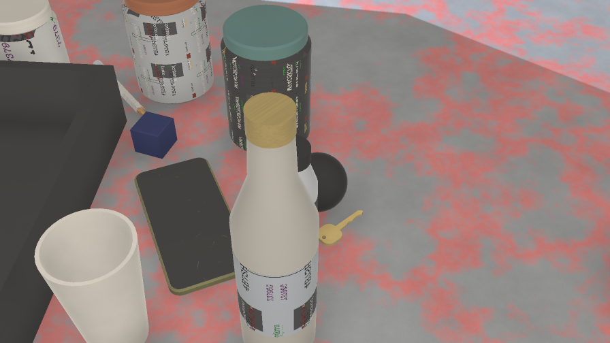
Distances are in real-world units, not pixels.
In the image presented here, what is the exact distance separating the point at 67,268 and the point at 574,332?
0.41m

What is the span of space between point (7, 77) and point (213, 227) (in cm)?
28.2

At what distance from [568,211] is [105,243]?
0.43m

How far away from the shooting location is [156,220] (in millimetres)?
590

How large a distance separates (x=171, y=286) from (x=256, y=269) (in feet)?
0.50

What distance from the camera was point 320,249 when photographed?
1.896ft

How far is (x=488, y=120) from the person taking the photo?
71.3 cm

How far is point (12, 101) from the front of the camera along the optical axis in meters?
0.68

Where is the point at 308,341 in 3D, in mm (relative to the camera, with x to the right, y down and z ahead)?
(2, 133, 493)

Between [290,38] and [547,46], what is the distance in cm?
40.8

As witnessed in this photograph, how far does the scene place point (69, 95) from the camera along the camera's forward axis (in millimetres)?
672

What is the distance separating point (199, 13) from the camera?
2.205 feet

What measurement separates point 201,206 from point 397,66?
32.7 centimetres

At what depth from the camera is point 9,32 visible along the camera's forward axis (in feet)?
2.17

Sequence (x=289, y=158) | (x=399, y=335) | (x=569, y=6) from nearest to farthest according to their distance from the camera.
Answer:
(x=289, y=158) < (x=399, y=335) < (x=569, y=6)

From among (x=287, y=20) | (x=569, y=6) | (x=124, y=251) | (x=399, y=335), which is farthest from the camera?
(x=569, y=6)

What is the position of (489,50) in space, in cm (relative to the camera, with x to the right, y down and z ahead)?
(23.8, -15.7, 81.6)

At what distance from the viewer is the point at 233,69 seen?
59.9cm

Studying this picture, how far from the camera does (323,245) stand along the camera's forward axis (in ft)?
1.91

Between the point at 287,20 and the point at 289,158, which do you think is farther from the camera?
the point at 287,20

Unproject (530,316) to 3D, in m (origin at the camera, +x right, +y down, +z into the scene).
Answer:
(0.189, 0.122, 0.528)

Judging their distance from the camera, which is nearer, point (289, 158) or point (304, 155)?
point (289, 158)
